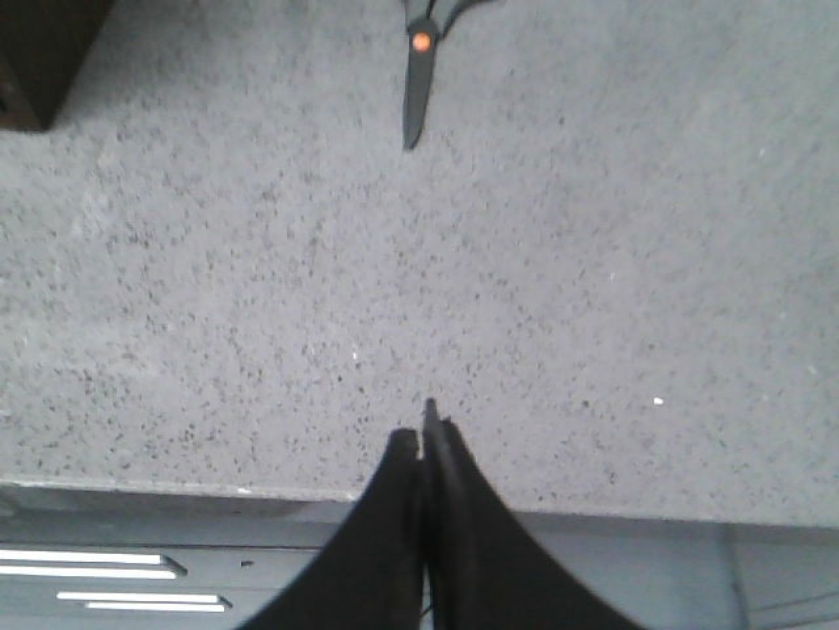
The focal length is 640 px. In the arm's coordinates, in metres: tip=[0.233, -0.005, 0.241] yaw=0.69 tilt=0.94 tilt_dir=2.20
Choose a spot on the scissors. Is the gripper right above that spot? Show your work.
Scissors: pixel (435, 25)
Going straight down, the gripper lands at: (403, 601)
Gap right in the image ≈ 0.019 m
Gap up in the image ≈ 0.314 m
Image right, in the arm's axes = (cos(yaw), sin(yaw)) = (cos(0.69), sin(0.69)) = (0.771, 0.637)
Image up, in the arm's axes = (-sin(yaw), cos(yaw)) = (-0.637, 0.771)
Move = gap right × image right + gap up × image up = 0.019 × (0.771, 0.637) + 0.314 × (-0.637, 0.771) = (-0.185, 0.254) m
New position = tip + move = (0.233, -0.005) + (-0.185, 0.254) = (0.048, 0.249) m
Distance to move = √((-0.185)² + 0.254²) = 0.314 m
Lined up (within 0.02 m)? 0.314 ≥ 0.02, so no
